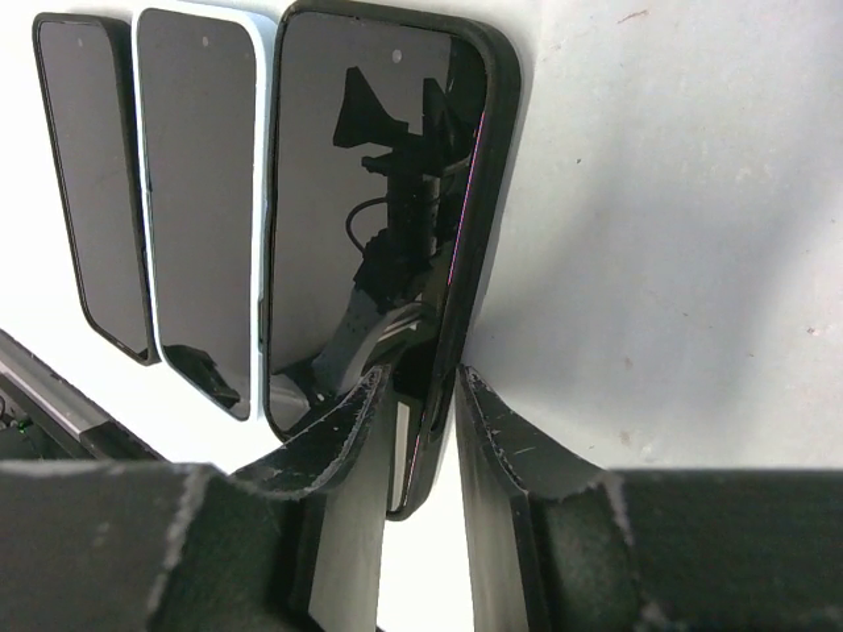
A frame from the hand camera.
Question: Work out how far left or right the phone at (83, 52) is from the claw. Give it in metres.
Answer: 0.138 m left

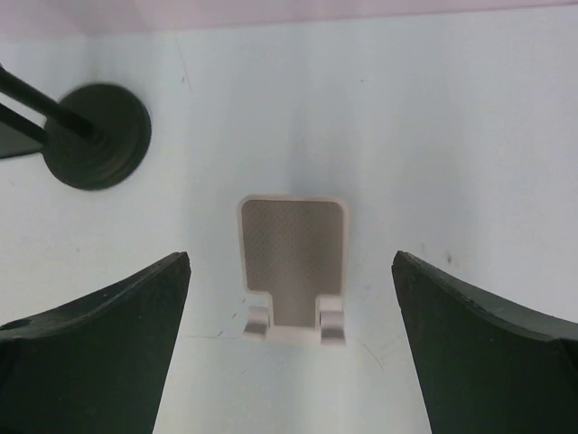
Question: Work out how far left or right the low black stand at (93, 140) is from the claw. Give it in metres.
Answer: 0.192 m left

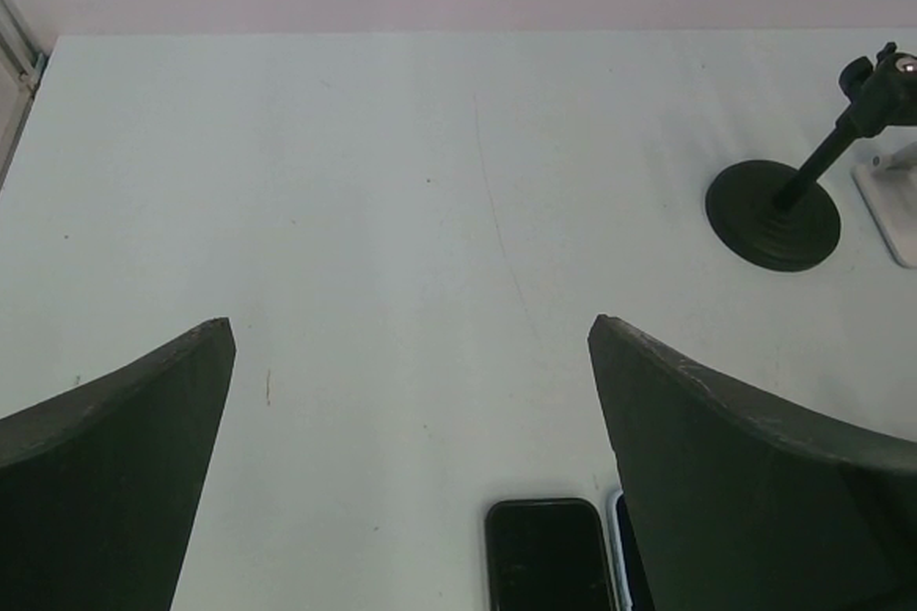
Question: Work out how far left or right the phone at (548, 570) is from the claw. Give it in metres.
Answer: 0.083 m right

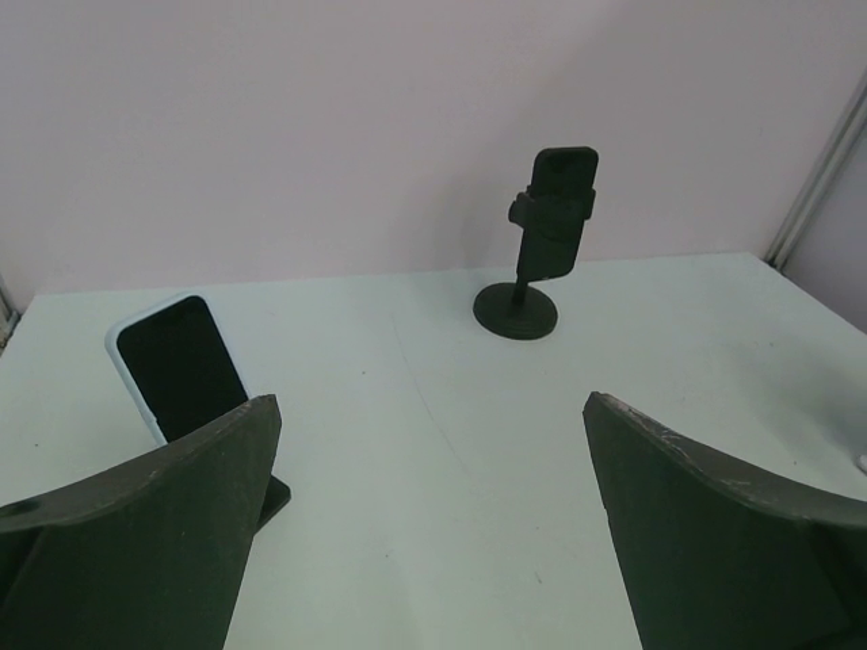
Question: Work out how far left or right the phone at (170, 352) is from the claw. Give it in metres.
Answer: 0.184 m left

